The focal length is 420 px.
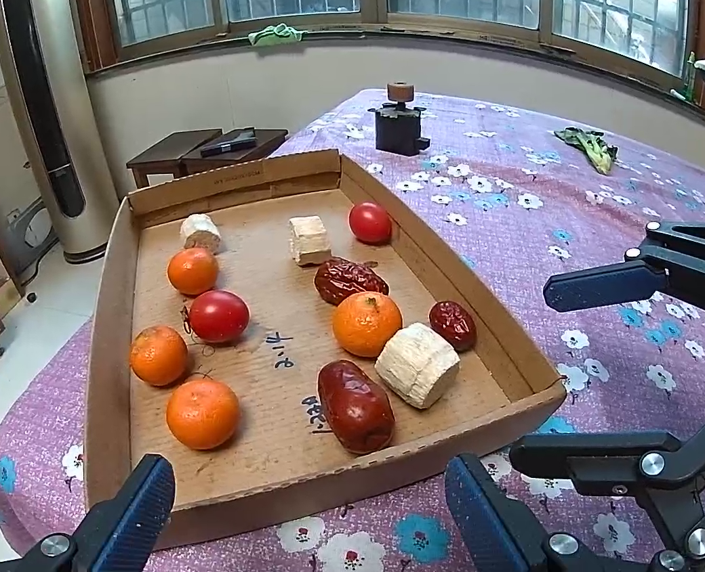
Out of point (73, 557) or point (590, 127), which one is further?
point (590, 127)

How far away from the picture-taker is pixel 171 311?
10.00 inches

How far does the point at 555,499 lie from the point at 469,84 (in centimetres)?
145.9

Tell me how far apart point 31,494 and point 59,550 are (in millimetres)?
155

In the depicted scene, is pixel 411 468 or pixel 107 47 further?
pixel 107 47

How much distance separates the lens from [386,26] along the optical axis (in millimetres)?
1329

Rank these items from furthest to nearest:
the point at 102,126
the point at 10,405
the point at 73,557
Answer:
the point at 102,126
the point at 10,405
the point at 73,557

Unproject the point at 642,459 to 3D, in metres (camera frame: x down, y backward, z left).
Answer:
(0.043, -0.087, -0.082)

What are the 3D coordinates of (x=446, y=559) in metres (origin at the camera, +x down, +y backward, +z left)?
(0.108, -0.139, -0.041)

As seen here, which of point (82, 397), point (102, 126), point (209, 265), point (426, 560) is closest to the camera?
point (426, 560)

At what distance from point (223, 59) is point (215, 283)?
1562mm

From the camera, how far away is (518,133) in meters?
0.632

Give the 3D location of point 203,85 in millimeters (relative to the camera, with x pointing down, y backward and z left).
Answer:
(-869, -1544, 594)

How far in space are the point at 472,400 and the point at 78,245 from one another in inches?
80.54

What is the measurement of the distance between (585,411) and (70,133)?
6.487 feet

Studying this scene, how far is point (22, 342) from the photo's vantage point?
4.251 feet

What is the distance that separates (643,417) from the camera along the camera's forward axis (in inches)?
7.88

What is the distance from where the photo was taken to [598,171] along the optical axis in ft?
1.708

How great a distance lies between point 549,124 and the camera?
2.313 ft

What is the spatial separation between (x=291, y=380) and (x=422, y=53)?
1.435m

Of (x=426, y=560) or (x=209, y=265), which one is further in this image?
(x=209, y=265)

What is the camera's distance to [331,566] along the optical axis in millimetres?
138

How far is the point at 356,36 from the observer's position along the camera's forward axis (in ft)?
4.326
